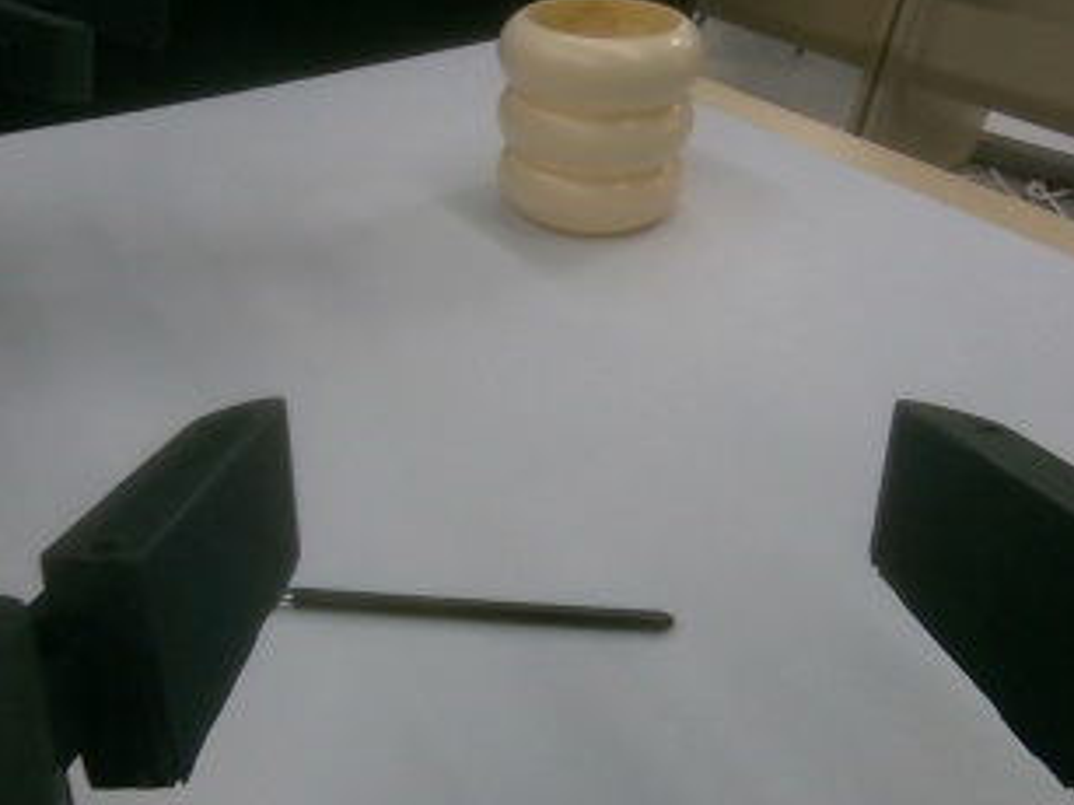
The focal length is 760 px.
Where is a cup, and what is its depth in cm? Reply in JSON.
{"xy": [599, 113], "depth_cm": 35.5}
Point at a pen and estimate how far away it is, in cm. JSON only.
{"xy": [474, 607], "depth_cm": 22.7}
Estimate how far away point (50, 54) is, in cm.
22.2
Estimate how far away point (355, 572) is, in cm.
23.9
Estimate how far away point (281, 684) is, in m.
0.210
